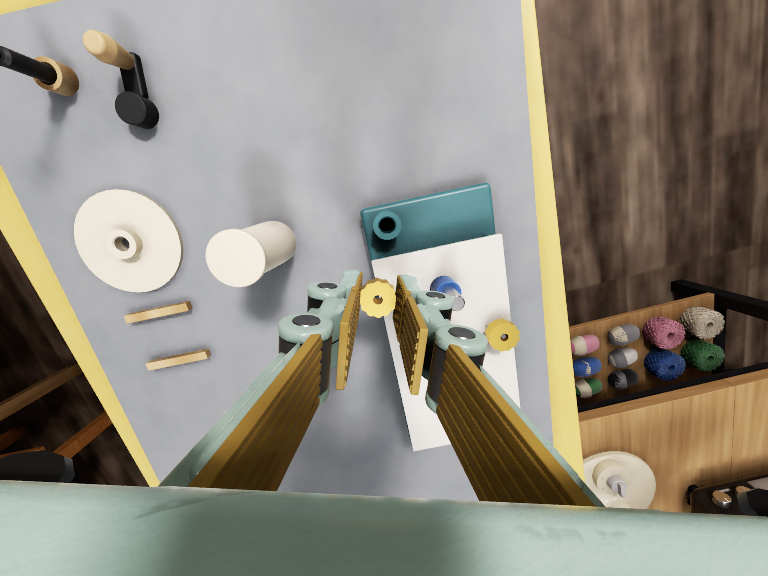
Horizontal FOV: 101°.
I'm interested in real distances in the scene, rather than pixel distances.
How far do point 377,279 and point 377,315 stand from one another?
0.081ft

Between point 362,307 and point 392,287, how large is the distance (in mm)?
24

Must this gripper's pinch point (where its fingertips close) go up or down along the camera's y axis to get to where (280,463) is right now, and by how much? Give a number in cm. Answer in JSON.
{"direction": "down", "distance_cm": 3.7}

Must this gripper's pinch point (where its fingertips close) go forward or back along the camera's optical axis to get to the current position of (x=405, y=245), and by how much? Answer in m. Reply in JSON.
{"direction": "forward", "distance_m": 0.074}

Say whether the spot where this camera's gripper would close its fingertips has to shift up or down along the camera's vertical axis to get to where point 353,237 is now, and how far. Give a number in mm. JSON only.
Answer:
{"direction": "up", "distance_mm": 57}

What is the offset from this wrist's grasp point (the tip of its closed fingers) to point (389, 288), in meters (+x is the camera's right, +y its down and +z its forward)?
(0.007, -0.011, 0.012)

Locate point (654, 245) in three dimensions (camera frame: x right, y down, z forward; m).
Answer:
(0.964, -0.152, 1.130)

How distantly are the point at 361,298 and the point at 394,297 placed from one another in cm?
2.2

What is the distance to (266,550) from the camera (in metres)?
0.02

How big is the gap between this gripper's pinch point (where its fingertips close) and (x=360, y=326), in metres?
0.12

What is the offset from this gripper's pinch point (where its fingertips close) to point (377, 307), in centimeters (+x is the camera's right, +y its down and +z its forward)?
(-0.1, 0.2, 1.6)

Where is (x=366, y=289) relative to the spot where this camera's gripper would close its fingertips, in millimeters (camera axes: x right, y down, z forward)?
(-8, -11, 12)

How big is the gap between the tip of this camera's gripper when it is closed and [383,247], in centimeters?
8.7

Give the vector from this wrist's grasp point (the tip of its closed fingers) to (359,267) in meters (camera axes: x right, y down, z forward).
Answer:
(-0.019, -0.031, 0.094)

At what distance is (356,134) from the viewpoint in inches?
10.39

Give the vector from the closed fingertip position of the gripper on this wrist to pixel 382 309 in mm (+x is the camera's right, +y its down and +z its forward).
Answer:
(2, 3, 16)

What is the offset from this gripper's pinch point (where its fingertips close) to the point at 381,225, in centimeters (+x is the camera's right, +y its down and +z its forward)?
(0.1, -6.5, 6.9)

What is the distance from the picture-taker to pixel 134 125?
0.25 m

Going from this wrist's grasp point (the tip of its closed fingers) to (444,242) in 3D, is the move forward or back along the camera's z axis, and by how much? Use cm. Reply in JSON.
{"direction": "forward", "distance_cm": 7.4}

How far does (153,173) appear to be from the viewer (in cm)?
26.7
